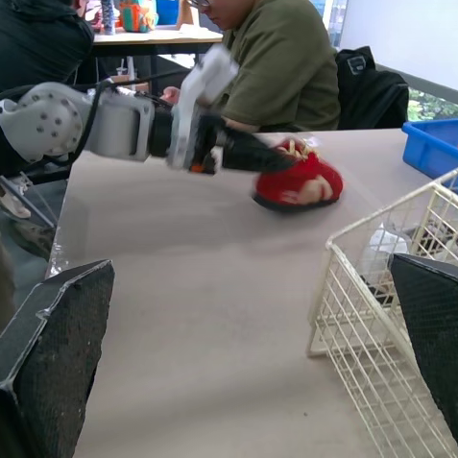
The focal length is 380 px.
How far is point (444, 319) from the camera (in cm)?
7.7
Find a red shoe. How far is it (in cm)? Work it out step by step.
Location: (311, 184)
Edges: (283, 211), (318, 157)
Span in the image = sqrt((318 - 283)**2 + (211 - 157)**2) = 64 px
Physical span ~ 7.4 cm
Depth = focal length * physical span / span in the image = 380 * 7.4 / 64 = 43.9 cm
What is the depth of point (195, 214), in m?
0.442
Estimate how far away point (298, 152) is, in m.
0.425
